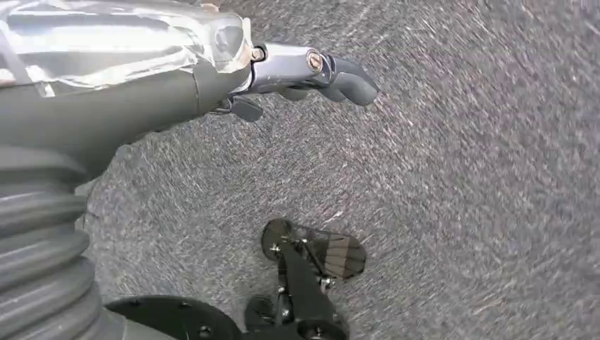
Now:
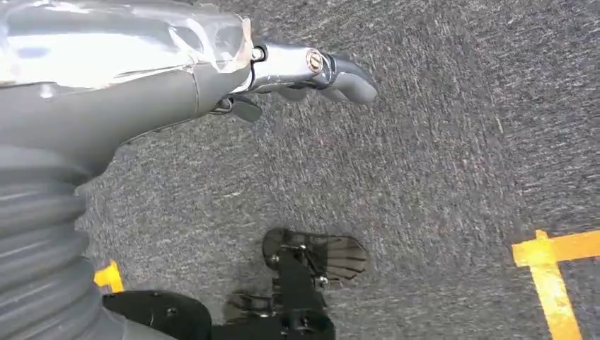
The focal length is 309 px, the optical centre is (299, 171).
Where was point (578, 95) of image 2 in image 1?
out of view
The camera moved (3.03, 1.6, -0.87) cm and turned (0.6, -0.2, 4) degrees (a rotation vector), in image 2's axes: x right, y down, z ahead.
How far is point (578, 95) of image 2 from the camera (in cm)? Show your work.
In image 1: out of view, so can't triangulate
Depth by eye ~ 43.3 cm
